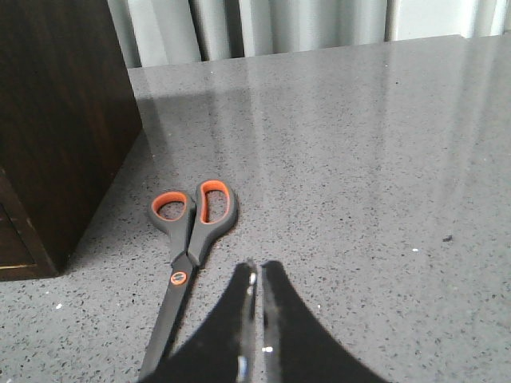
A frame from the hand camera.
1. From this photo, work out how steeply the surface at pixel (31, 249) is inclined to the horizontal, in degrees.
89
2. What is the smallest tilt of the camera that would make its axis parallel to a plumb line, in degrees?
54
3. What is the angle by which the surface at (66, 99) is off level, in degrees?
89
